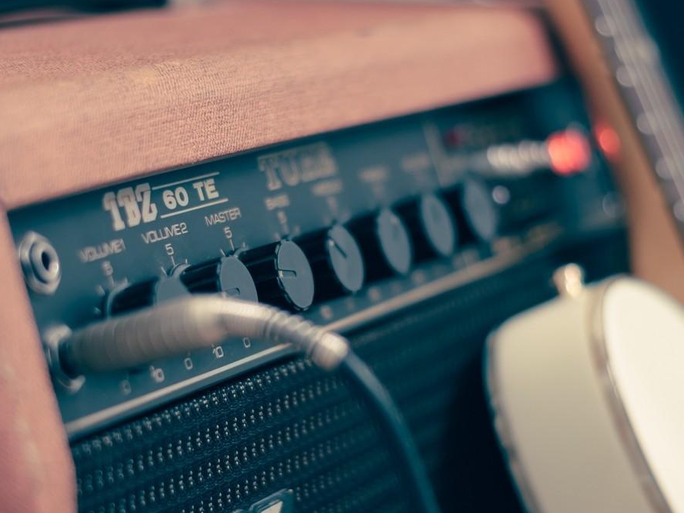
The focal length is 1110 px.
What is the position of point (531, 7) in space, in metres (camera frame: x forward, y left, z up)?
(0.85, -0.14, 0.19)

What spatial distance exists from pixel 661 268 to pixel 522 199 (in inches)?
6.7

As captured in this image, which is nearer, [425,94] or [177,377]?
[177,377]

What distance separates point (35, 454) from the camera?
0.35 metres

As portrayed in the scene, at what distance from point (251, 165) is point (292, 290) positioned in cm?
7

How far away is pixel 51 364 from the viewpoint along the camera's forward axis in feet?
1.31

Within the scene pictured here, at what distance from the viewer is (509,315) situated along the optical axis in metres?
0.72

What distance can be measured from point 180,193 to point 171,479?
12cm

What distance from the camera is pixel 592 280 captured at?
825mm

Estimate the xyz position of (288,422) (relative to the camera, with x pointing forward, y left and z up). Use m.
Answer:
(0.52, 0.03, -0.08)

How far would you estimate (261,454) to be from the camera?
0.50 m

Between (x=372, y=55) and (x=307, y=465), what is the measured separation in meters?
0.23

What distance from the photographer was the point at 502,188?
71 centimetres

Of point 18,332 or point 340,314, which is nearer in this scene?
point 18,332

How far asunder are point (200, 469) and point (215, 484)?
0.04 feet

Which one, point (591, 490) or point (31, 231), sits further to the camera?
point (591, 490)

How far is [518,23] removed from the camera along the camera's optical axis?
30.6 inches

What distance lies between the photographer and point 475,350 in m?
0.68

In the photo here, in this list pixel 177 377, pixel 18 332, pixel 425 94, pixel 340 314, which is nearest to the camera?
pixel 18 332

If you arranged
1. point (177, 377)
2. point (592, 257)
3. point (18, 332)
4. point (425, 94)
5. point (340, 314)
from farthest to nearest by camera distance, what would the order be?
point (592, 257) → point (425, 94) → point (340, 314) → point (177, 377) → point (18, 332)

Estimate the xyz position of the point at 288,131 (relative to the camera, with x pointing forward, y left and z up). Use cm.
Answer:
(54, 3, 6)

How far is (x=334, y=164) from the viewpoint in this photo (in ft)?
1.91

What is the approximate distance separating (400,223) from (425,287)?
47 millimetres
